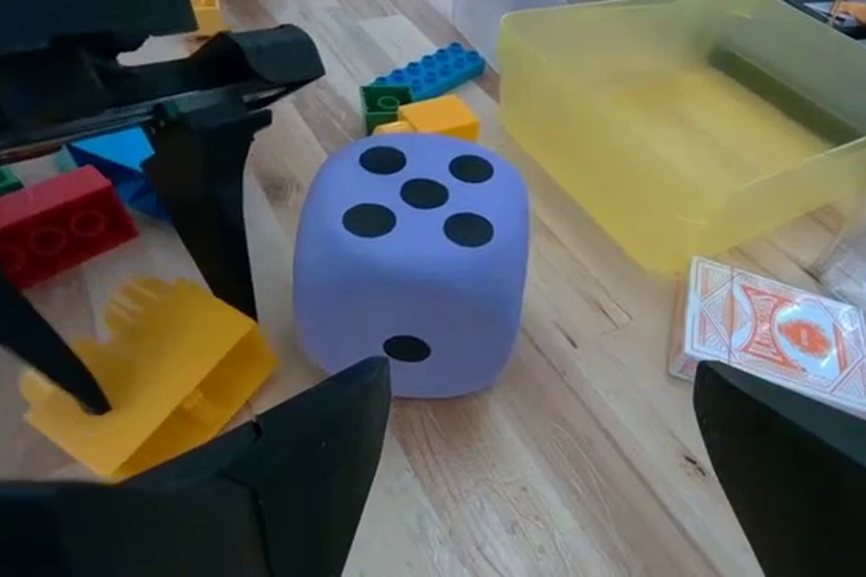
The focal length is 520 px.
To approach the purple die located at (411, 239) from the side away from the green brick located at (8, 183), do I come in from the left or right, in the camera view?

Right.

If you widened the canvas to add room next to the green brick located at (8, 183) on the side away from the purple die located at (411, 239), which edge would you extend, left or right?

Left.

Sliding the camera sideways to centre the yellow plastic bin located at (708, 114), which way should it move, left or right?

Right.

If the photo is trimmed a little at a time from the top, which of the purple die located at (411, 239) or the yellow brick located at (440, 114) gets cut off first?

The yellow brick.

